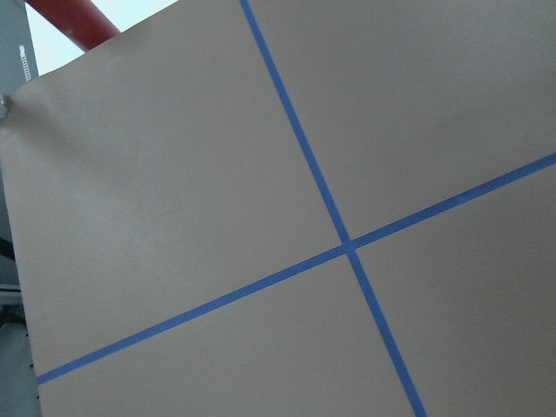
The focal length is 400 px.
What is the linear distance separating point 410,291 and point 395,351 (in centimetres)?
5.9

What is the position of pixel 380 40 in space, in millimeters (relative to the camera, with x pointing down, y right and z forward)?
(-196, 117, 464)

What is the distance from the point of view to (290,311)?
421 mm

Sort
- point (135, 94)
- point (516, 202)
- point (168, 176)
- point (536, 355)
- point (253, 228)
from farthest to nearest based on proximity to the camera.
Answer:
point (135, 94) > point (168, 176) > point (253, 228) > point (516, 202) > point (536, 355)

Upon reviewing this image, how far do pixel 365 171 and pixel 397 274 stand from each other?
114 millimetres

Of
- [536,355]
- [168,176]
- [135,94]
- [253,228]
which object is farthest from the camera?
[135,94]

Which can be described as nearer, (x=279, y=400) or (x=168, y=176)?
(x=279, y=400)

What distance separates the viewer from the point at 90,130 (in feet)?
1.776

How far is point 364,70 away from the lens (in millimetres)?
460

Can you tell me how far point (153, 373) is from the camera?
1.457ft

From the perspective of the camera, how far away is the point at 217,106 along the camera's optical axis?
49.9 centimetres

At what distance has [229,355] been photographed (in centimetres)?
42.7

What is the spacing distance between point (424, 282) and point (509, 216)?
103 mm

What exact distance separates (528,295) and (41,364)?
0.536 m

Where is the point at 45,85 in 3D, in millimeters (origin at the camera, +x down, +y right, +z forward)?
(-181, -336, 581)

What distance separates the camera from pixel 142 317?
461 millimetres

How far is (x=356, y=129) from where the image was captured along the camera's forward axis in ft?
1.469

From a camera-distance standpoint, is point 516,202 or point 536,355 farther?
point 516,202

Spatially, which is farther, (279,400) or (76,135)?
(76,135)

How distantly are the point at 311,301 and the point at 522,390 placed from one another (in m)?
0.203

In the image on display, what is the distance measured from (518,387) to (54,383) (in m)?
0.490

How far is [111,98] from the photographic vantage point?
0.545 m

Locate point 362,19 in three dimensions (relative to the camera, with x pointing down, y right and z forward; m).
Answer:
(-0.225, 0.099, 0.475)
